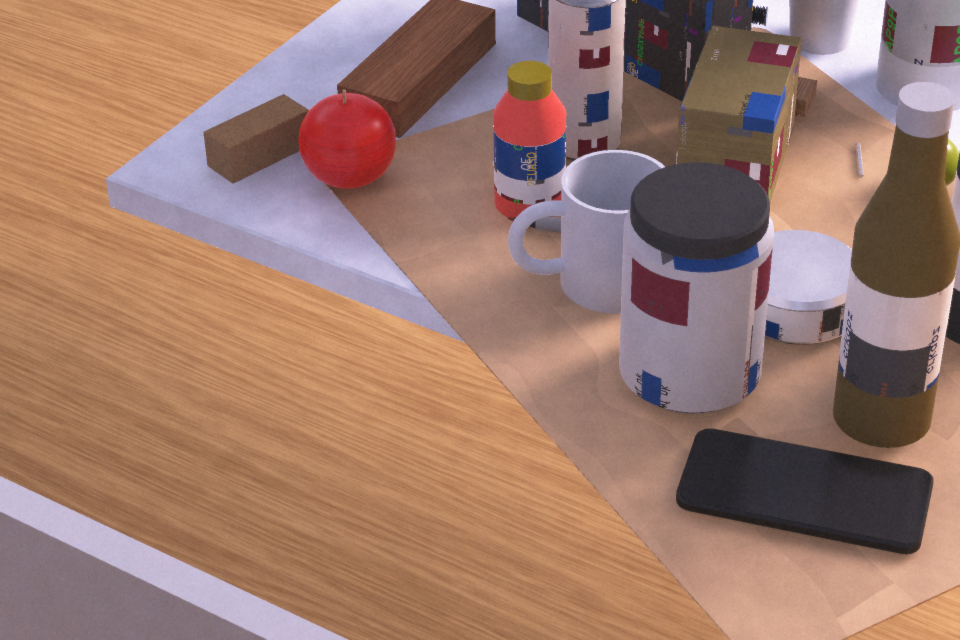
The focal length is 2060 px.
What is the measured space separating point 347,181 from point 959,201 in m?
0.425

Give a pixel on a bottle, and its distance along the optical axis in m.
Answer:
(528,140), 1.386 m

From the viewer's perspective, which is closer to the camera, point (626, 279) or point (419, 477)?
point (626, 279)

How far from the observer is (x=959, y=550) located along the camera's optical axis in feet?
3.849

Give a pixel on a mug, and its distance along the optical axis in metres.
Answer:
(588,226), 1.310 metres

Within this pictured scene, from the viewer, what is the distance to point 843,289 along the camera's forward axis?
130.6 centimetres

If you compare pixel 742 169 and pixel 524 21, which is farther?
pixel 524 21

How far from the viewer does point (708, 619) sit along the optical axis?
1.960 metres

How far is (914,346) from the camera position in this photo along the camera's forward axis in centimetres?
119.3

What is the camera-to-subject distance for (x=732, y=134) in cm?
139.6

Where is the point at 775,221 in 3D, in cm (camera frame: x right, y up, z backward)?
(20.5, 6.8, -142.4)

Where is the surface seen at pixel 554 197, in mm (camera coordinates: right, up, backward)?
(52, 85, -1423)

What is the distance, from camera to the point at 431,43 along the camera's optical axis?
155.9cm

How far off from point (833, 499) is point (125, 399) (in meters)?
1.186

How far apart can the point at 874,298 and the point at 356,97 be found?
43.3cm

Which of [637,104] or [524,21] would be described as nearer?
[637,104]

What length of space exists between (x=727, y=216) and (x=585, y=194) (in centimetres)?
18.0

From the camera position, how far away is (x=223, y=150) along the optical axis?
1.461 metres

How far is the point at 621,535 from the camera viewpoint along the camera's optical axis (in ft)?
6.726
